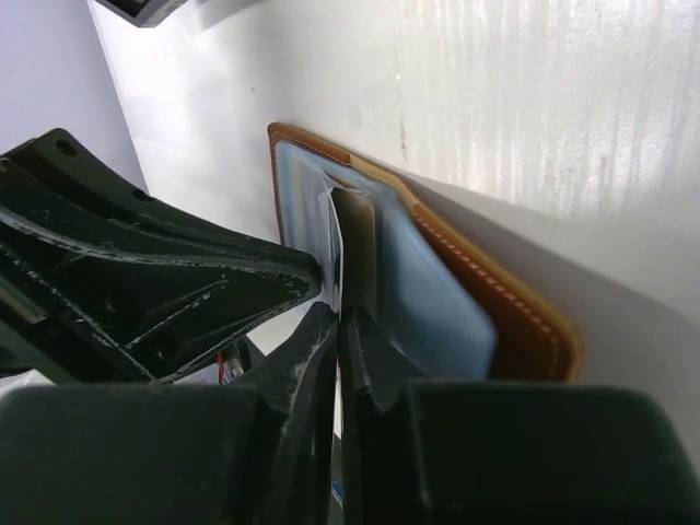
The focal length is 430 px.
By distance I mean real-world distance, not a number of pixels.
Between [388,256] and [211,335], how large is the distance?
91 mm

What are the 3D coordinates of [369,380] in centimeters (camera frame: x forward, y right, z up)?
(7.9, 0.4, -2.2)

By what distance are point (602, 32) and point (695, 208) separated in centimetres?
3.5

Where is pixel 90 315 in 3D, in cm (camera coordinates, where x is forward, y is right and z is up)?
(15.9, -9.6, -2.1)

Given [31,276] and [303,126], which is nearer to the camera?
[31,276]

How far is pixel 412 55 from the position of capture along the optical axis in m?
0.114

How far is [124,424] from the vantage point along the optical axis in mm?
31

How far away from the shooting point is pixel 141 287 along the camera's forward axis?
0.166m

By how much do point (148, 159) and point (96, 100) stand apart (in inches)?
6.90

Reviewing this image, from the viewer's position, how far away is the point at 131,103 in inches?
19.42

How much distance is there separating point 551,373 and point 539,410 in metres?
0.073

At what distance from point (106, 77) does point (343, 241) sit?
2.069 feet

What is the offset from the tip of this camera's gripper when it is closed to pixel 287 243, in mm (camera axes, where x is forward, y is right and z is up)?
(62, -27, 26)

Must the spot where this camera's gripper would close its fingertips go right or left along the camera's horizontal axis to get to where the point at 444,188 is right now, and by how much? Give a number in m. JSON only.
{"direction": "right", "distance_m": 0.030}

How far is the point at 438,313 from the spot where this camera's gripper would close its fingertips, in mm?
45

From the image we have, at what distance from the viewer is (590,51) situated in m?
0.078

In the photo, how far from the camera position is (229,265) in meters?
0.168

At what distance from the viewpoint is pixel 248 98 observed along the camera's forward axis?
0.213 m

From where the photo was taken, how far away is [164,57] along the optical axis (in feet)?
1.026

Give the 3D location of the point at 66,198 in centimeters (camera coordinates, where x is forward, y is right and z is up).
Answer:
(15.1, -10.0, 2.1)

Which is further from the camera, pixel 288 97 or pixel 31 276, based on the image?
pixel 288 97

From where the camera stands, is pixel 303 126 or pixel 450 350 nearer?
pixel 450 350

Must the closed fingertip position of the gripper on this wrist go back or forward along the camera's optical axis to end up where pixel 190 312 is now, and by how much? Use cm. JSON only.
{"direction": "forward", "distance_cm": 2.5}

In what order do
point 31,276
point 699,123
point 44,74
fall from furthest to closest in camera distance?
1. point 44,74
2. point 31,276
3. point 699,123

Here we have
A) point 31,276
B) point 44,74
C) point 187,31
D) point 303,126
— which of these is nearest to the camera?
point 31,276

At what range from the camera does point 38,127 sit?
58.2cm

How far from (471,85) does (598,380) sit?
0.075 metres
